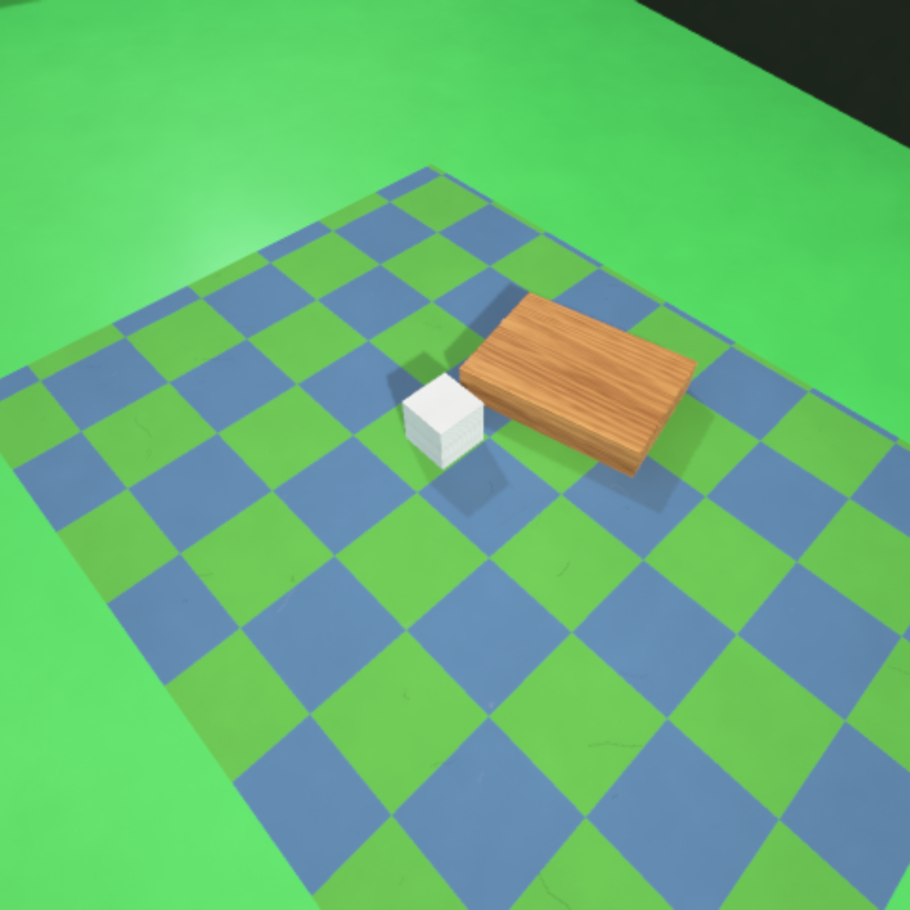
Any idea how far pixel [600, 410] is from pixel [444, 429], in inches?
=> 3.5 inches.
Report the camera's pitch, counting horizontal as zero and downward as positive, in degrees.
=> 53°.
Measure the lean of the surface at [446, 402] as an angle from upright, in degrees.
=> 90°.
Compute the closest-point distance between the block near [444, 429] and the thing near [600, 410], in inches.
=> 0.6 inches.
